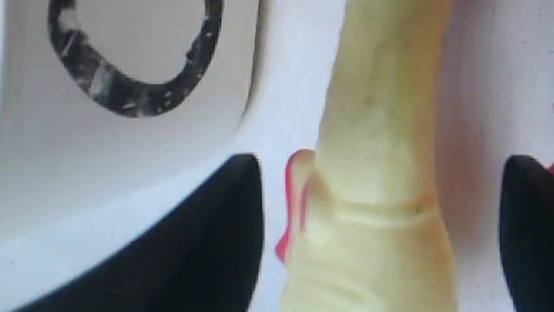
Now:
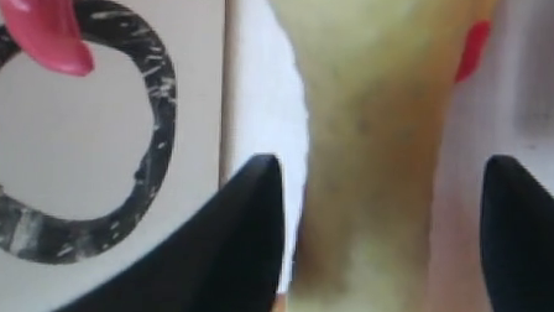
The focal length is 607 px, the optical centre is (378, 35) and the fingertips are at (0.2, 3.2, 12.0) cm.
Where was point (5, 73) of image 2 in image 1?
out of view
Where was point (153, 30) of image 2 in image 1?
out of view
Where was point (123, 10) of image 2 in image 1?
out of view
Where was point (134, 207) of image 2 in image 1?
[184, 82]
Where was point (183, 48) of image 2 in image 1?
out of view
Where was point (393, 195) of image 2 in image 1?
[414, 25]
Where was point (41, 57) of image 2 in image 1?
out of view
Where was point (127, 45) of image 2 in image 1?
out of view
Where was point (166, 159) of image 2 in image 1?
[211, 47]
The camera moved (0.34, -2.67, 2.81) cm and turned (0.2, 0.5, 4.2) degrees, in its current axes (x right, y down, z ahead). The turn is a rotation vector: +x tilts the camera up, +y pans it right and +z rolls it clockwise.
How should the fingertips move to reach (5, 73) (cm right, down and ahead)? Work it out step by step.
Same point in image 1: out of view, so can't triangulate
Depth ~ 13.4 cm
Right of the camera = (x - centre x) * depth / focal length = (5 - 378) * 13.4 / 607 = -8.2 cm
Down from the camera = (y - centre y) * depth / focal length = (73 - 35) * 13.4 / 607 = 0.8 cm
Offset = (right, down, depth) - fingertips = (-8.2, 0.8, 13.4) - (0.2, 3.2, 12.0) = (-8.4, -2.4, 1.4) cm
Between the fingers? no
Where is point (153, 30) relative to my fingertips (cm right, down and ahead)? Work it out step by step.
Same point in image 1: out of view, so can't triangulate
Depth ~ 17.0 cm
Right of the camera = (x - centre x) * depth / focal length = (153 - 378) * 17.0 / 607 = -6.3 cm
Down from the camera = (y - centre y) * depth / focal length = (30 - 35) * 17.0 / 607 = -0.1 cm
Offset = (right, down, depth) - fingertips = (-6.3, -0.1, 17.0) - (0.2, 3.2, 12.0) = (-6.5, -3.3, 5.0) cm
Between the fingers? no
